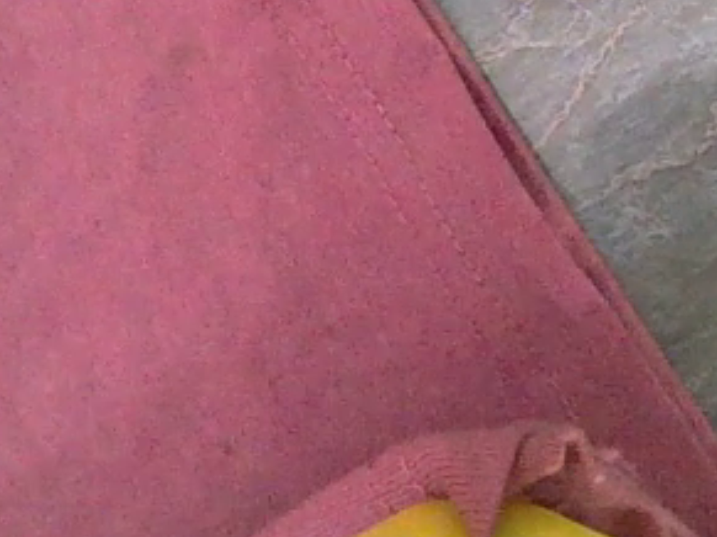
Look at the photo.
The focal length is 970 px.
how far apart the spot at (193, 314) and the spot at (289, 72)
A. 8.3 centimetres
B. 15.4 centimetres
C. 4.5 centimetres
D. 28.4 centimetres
C

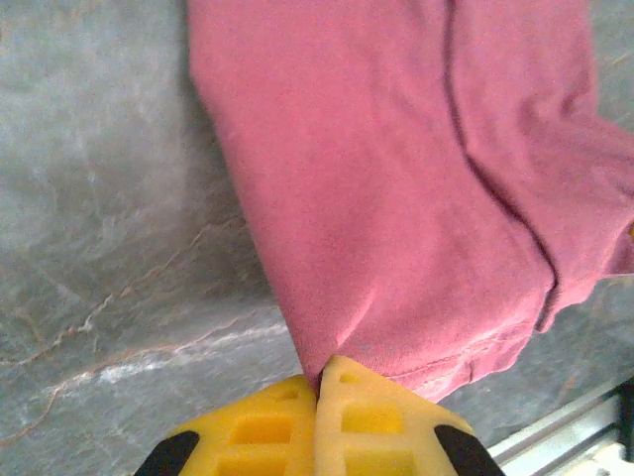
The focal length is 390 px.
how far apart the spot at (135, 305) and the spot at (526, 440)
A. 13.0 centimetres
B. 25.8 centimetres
B

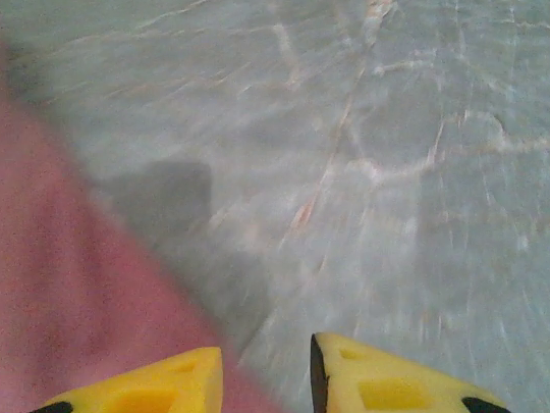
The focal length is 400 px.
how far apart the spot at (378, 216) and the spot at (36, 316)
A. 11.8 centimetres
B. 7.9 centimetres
A

